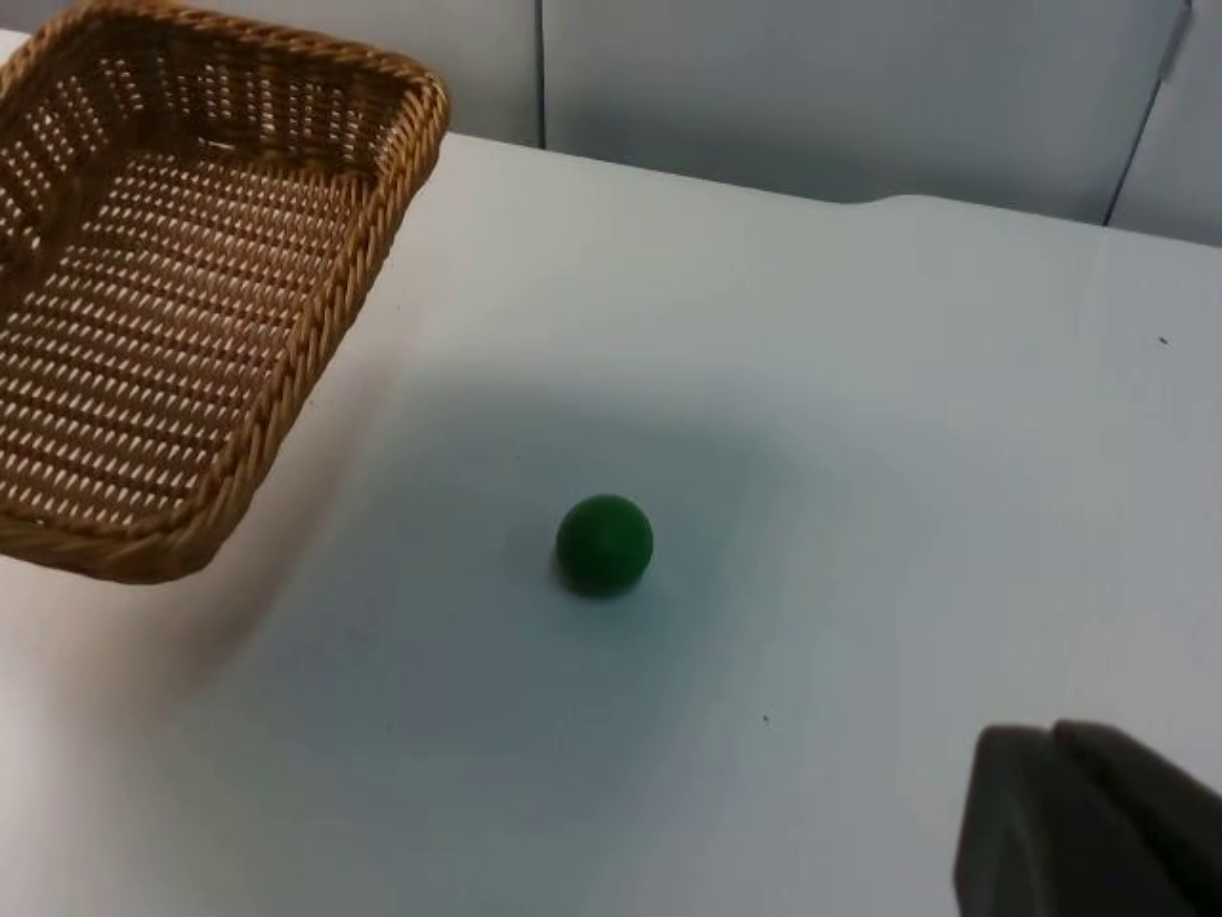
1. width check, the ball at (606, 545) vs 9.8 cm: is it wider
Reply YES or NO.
NO
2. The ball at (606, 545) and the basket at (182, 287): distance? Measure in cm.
23.9 cm
